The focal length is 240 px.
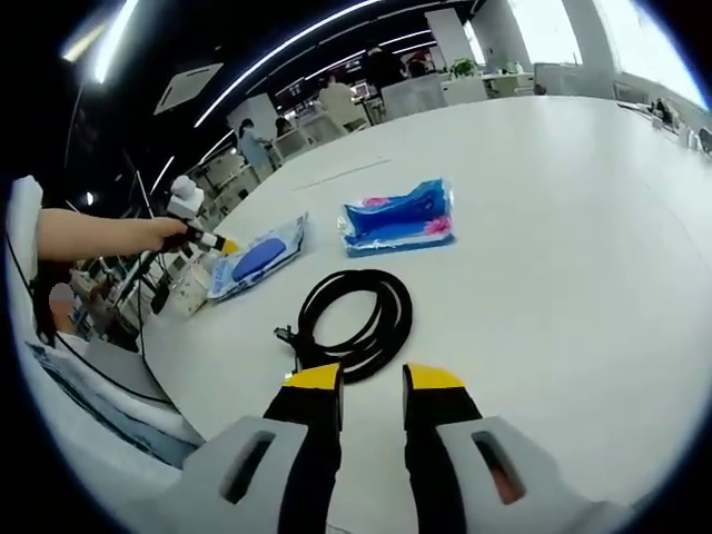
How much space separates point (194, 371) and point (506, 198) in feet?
1.54

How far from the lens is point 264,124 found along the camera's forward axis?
4.81m

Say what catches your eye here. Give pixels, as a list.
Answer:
- black cable coil [354,317]

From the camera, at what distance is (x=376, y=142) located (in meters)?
0.67

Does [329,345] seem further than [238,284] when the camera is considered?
No

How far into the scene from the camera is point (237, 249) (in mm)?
430

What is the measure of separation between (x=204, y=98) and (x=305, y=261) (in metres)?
4.97

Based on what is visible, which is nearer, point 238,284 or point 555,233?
point 555,233

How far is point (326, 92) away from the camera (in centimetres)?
243.3

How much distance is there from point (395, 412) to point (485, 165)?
1.168 feet

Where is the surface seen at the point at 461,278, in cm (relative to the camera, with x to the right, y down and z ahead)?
(8.0, 1.6, 19.0)

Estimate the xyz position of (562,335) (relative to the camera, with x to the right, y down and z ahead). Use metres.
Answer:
(0.133, 0.052, 0.113)

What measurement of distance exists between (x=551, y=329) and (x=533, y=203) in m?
0.16

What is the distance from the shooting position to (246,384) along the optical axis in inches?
7.46

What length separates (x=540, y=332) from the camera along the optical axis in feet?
0.41

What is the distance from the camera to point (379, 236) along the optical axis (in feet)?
0.90

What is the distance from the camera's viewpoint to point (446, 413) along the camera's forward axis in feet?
0.21

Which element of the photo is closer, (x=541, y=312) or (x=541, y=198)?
(x=541, y=312)
